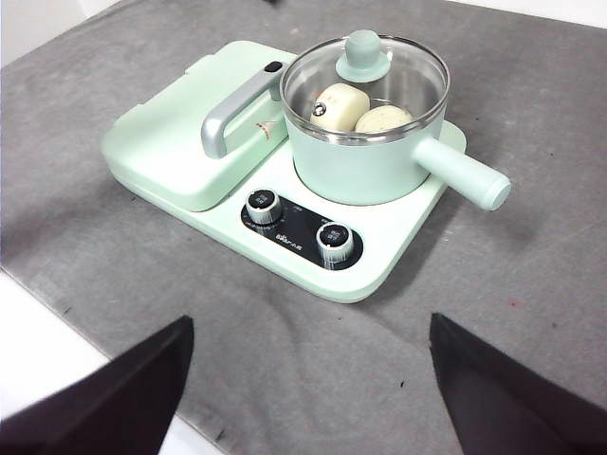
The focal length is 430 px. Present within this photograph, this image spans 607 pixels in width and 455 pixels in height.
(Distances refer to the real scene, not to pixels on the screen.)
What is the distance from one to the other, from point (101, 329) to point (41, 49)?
0.655 metres

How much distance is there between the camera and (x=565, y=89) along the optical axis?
1.919ft

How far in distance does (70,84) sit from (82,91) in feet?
0.119

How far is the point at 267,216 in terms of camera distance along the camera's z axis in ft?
1.359

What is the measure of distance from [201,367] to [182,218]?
0.521 feet

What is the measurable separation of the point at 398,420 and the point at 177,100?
16.37 inches

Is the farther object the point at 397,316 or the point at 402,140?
the point at 397,316

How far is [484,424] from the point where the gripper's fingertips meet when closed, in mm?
49

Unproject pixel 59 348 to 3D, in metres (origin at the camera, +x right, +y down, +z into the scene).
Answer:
(-0.247, 0.120, 0.422)

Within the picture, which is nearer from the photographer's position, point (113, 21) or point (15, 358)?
point (15, 358)

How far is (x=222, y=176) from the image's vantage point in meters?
0.435

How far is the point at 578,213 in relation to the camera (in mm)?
459

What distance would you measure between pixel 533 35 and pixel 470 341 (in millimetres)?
726

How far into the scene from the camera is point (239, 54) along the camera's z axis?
21.92 inches

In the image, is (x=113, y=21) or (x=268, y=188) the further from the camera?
(x=113, y=21)

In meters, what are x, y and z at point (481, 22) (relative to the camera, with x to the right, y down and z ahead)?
(0.281, -0.338, 0.711)

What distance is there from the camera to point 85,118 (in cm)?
65.7

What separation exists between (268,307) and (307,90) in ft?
0.708

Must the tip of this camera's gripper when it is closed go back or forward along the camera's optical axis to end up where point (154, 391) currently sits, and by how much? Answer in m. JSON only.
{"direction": "back", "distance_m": 0.026}

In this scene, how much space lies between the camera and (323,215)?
0.424 meters

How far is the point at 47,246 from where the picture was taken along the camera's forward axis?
19.88 inches

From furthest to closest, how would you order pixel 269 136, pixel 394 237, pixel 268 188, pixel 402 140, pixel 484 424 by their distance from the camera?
pixel 269 136
pixel 268 188
pixel 394 237
pixel 402 140
pixel 484 424

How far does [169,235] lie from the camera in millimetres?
497

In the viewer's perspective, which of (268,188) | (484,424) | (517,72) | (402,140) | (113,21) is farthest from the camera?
(113,21)

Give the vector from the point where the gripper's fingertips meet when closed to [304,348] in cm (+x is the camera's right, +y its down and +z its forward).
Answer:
(-0.7, 8.4, 27.4)

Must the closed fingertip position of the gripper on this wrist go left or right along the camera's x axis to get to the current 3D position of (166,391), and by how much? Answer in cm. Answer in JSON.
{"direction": "left", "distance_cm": 3.6}

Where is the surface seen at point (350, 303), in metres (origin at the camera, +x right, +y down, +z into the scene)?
(0.039, 0.076, 0.420)
